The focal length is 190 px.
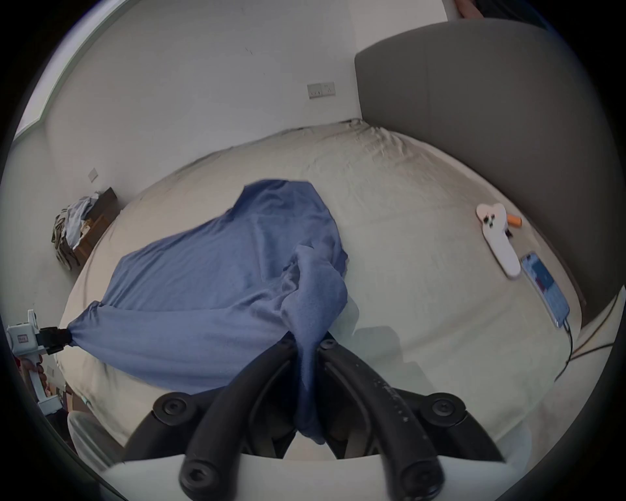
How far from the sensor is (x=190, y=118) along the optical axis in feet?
2.84

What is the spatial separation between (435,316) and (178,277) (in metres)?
0.41

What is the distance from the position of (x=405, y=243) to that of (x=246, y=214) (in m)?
0.30

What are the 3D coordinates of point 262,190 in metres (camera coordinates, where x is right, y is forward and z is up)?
(-0.110, 0.378, 0.132)

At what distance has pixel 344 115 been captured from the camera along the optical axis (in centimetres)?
104.3

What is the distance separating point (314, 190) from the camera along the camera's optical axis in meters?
0.36

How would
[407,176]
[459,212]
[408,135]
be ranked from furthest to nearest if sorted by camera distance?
[408,135]
[407,176]
[459,212]

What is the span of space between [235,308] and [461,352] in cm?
27.5

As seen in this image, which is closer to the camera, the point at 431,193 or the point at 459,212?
the point at 459,212

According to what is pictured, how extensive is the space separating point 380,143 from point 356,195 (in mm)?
432

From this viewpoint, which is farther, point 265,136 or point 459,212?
point 265,136

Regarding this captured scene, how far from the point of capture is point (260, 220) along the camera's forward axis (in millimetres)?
330

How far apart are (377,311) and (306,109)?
128.9cm

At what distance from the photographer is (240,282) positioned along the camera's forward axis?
0.24 m

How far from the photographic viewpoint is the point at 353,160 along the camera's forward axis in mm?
523

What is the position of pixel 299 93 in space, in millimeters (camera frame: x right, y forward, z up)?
(-86, 911, 1014)

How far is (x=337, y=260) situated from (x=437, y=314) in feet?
0.49

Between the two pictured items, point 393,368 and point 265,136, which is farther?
point 265,136

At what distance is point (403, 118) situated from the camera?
604 mm

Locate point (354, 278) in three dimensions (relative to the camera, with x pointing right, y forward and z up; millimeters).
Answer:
(56, 241, -36)

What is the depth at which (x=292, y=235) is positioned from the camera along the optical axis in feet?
0.95

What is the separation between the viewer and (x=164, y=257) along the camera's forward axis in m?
0.33

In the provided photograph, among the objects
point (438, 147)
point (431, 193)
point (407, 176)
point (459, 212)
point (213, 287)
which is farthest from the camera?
point (438, 147)
